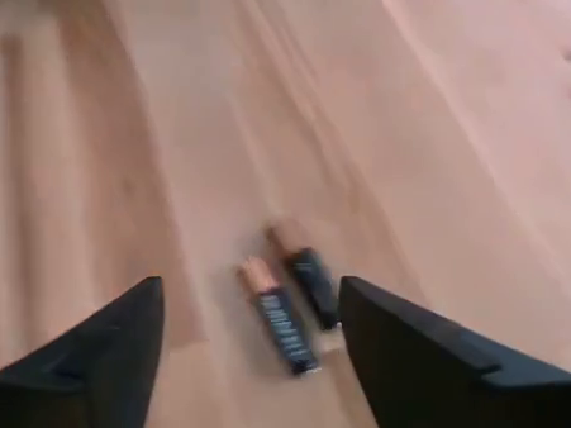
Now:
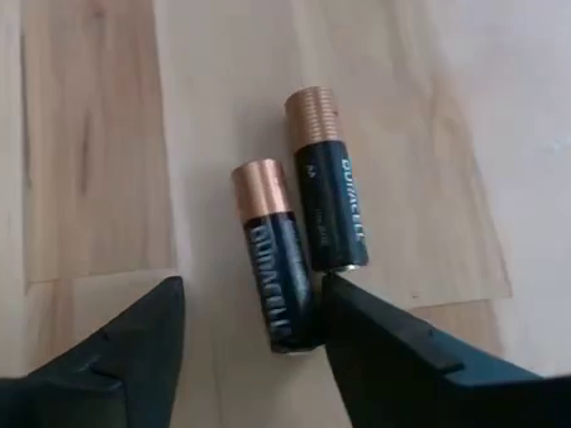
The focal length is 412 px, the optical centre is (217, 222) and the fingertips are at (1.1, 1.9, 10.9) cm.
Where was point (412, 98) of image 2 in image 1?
[338, 199]
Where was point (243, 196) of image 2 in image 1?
[247, 281]
